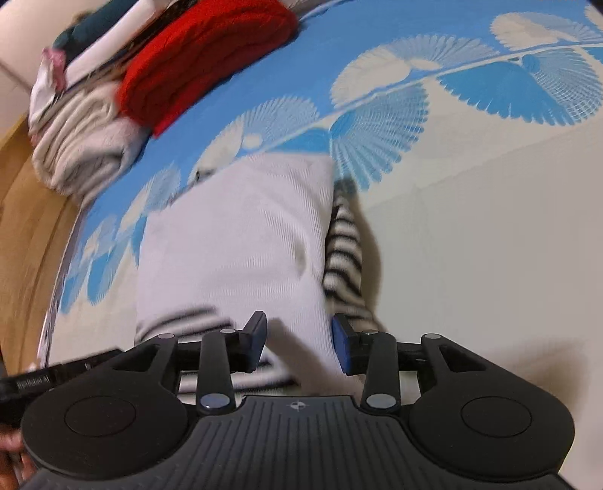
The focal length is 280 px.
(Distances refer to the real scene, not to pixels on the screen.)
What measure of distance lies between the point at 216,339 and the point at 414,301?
0.513ft

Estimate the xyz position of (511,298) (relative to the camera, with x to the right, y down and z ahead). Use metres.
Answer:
(0.151, 0.032, 0.158)

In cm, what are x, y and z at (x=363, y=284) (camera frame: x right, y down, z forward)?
(5.2, 2.6, 22.5)

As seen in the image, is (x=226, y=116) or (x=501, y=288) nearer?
(x=501, y=288)

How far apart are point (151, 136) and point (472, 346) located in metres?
1.045

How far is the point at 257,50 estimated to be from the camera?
611 mm

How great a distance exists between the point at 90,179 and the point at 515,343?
1252mm

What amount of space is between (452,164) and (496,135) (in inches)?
2.51

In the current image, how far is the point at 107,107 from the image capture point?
26.84 inches

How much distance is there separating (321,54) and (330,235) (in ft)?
1.595

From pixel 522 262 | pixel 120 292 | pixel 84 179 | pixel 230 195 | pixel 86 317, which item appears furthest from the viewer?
pixel 84 179

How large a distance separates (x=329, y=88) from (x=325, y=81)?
0.033m

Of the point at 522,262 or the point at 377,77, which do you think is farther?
the point at 377,77

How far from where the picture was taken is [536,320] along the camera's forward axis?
14.1 cm

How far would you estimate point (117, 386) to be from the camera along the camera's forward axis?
0.054 m

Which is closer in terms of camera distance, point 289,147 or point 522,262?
point 522,262

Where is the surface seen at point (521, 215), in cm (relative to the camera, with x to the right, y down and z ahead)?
(17.8, -3.0, 17.5)

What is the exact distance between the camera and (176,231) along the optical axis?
0.750 ft

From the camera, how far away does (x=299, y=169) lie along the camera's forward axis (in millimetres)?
216

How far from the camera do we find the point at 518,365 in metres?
0.136

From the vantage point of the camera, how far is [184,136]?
2.074 feet

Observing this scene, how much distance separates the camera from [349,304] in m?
0.159

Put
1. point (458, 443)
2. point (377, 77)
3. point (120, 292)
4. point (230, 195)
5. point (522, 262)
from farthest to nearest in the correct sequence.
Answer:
point (120, 292)
point (377, 77)
point (230, 195)
point (522, 262)
point (458, 443)
